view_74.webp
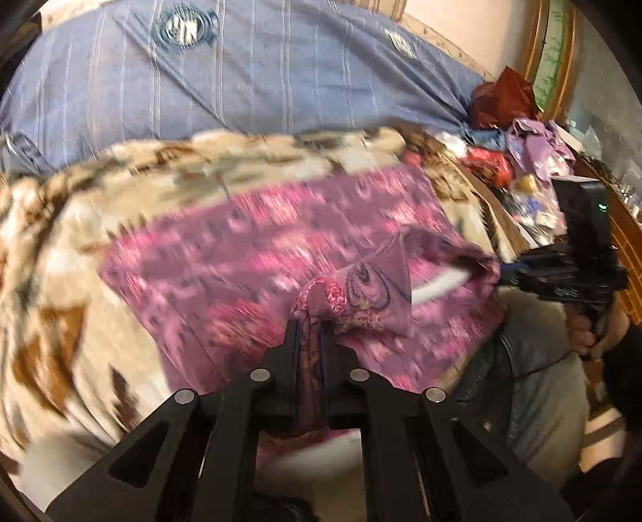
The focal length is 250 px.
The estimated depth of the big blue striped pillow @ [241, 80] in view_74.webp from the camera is 39.9 cm.
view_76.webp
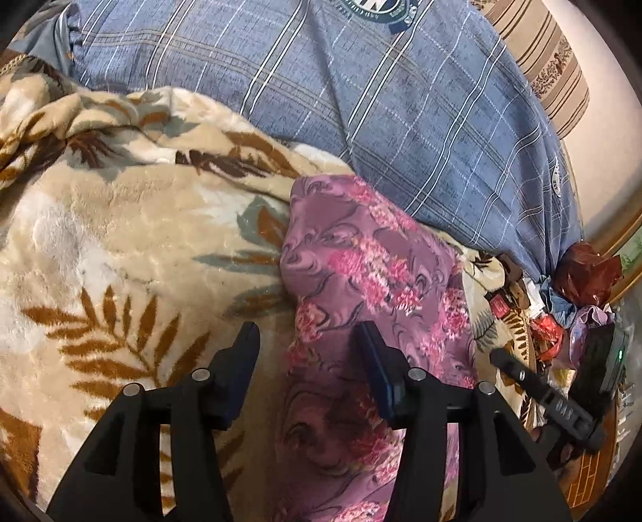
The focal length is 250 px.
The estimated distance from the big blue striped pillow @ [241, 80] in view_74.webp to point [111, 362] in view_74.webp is 52.6 cm.
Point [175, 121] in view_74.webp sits 38.3 cm from the camera.
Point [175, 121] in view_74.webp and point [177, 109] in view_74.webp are 2.7 cm apart.
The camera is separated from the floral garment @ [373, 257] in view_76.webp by 15.3 cm.
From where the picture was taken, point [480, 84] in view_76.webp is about 24.8 cm away.
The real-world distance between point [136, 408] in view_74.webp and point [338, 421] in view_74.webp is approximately 16.8 cm.
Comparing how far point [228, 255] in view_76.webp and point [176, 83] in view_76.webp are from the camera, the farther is point [176, 83] in view_76.webp.
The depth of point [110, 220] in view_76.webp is 12.7 cm.
